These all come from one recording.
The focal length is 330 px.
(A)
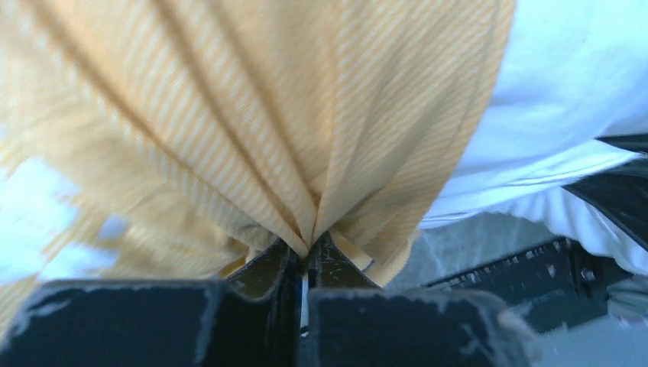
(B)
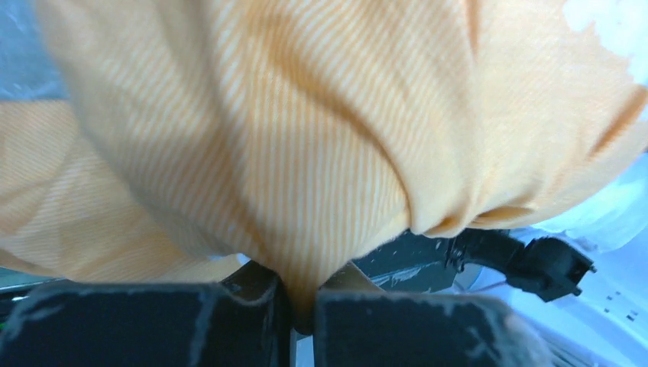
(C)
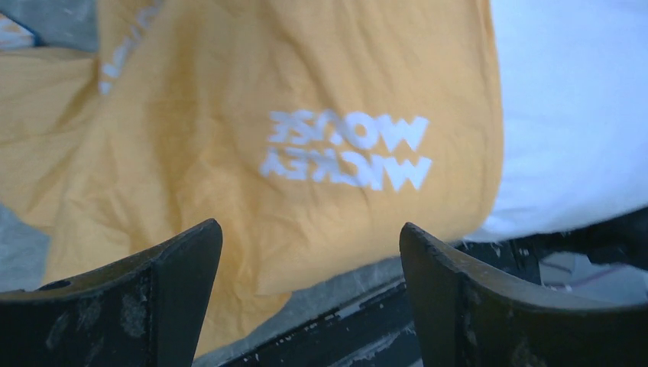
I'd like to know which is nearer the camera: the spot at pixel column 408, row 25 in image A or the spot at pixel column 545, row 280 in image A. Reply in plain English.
It's the spot at pixel column 408, row 25 in image A.
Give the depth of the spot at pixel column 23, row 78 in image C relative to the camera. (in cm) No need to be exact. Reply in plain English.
I'd estimate 26 cm.
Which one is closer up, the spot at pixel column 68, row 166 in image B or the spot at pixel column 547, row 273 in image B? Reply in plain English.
That would be the spot at pixel column 68, row 166 in image B.
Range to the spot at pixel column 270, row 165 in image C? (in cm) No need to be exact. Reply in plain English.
24 cm from the camera.
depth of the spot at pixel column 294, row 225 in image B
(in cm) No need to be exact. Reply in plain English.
Estimated at 10 cm.
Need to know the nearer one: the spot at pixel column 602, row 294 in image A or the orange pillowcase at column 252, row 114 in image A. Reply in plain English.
The orange pillowcase at column 252, row 114 in image A.
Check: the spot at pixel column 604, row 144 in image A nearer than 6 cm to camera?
no
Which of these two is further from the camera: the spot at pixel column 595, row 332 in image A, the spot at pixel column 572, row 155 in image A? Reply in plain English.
My answer is the spot at pixel column 595, row 332 in image A.
